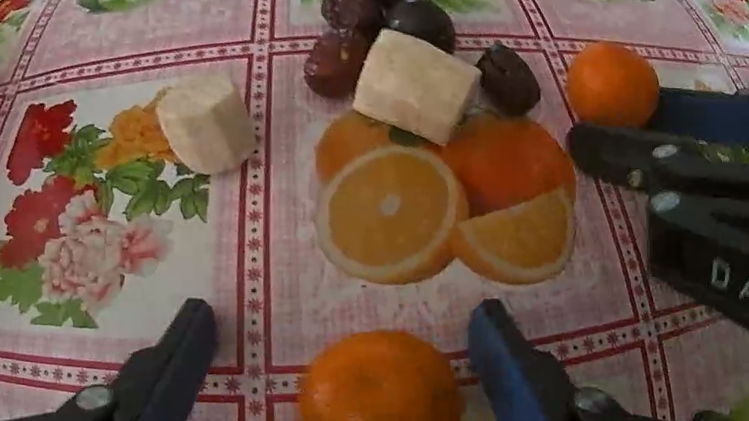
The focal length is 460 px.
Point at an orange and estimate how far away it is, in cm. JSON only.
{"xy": [378, 398], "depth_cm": 8.6}
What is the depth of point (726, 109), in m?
0.116
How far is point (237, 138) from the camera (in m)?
0.136
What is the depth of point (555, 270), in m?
0.128
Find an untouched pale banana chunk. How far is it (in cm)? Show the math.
Pixel: (415, 89)
Edge pixels: (364, 65), (464, 107)
Size in the image = √((464 - 364)² + (107 - 65)²) = 108 px
Real size ≈ 3.3 cm
Distance from the camera = focal length × real size / size in the image = 460 × 3.3 / 108 = 14.1 cm
